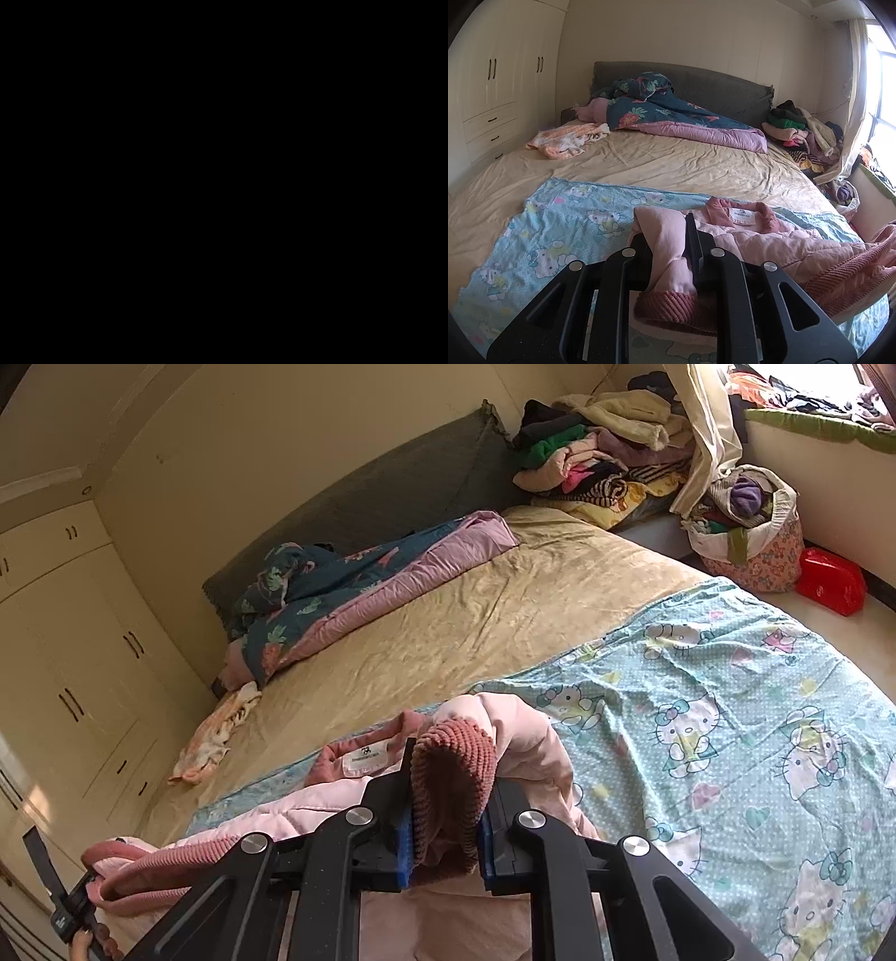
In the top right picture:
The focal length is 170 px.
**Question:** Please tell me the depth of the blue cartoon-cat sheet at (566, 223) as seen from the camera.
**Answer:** 15.0 inches

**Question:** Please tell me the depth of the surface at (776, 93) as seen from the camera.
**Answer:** 70.5 inches

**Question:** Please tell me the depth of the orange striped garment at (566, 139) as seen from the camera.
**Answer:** 30.9 inches

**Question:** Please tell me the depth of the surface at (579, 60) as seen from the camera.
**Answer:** 66.1 inches

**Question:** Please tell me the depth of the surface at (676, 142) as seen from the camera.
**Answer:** 41.9 inches

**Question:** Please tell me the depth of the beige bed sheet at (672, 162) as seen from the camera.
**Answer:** 31.7 inches

